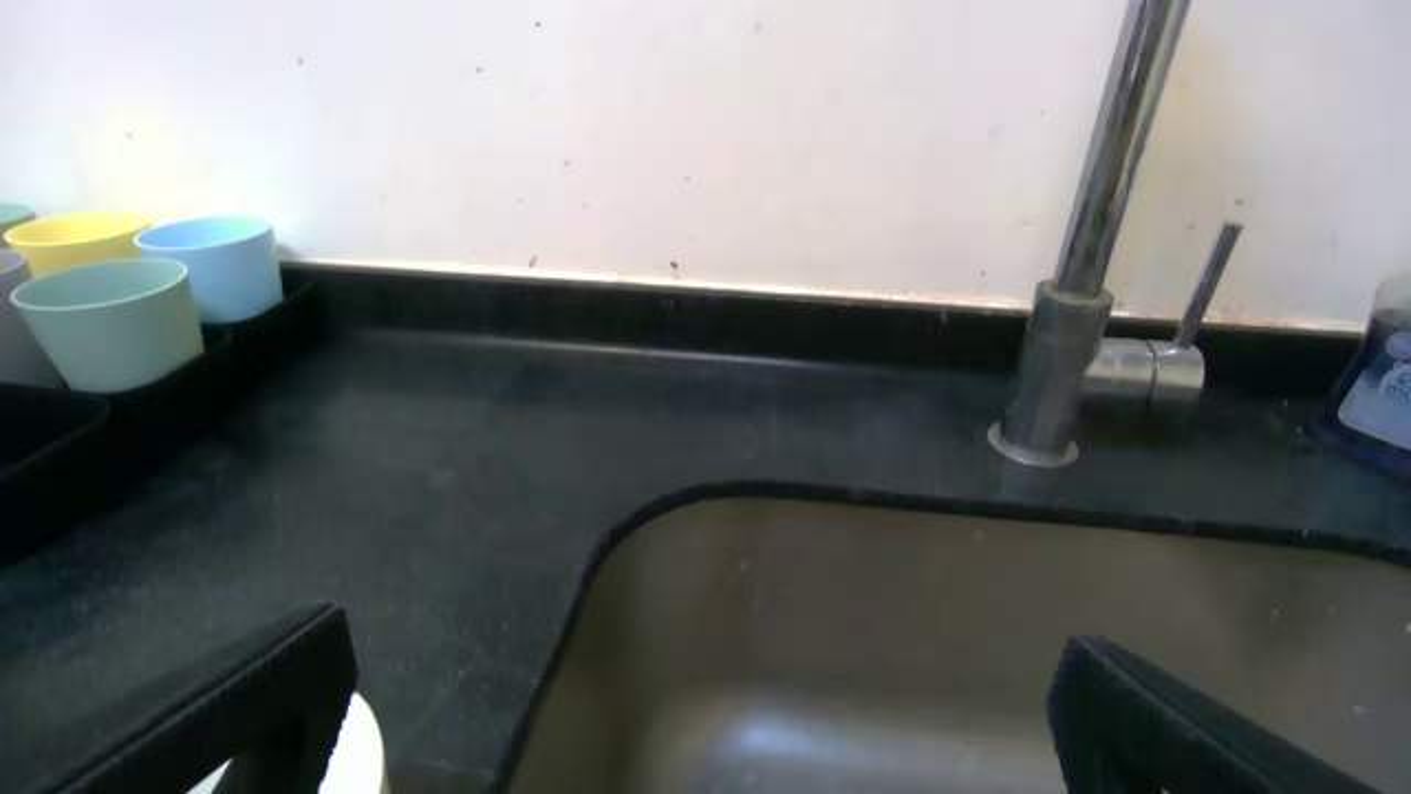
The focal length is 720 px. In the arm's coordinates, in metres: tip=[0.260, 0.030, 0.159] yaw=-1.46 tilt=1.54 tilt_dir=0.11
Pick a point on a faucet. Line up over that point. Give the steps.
Faucet: pixel (1074, 365)
Going straight down, the gripper lands: below the picture
Offset right in the picture: about 0.184 m
Offset up in the picture: about 0.266 m
Picture right, in the arm's axes = (cos(yaw), sin(yaw)) = (cos(-1.46), sin(-1.46)) = (0.111, -0.994)
Picture up, in the arm's axes = (-sin(yaw), cos(yaw)) = (0.994, 0.111)
Move = offset right * picture right + offset up * picture up = 0.184 * (0.111, -0.994) + 0.266 * (0.994, 0.111) = (0.285, -0.153) m
Target = tip + move = (0.260, 0.030) + (0.285, -0.153) = (0.545, -0.123) m
Distance to move = sqrt(0.285^2 + (-0.153)^2) = 0.323 m
Lined up already (within 0.02 m)? 0.323 >= 0.02, so no
